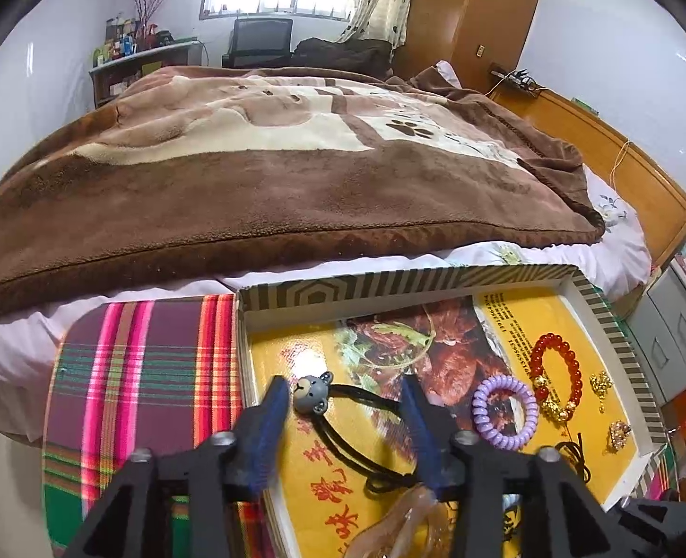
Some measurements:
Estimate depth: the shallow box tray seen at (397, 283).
About 183 mm
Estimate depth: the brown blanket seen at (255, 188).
About 343 mm
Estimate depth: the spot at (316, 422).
About 136 mm
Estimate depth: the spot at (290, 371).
About 154 mm
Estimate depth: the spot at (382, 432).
About 137 mm
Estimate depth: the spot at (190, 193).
About 315 mm
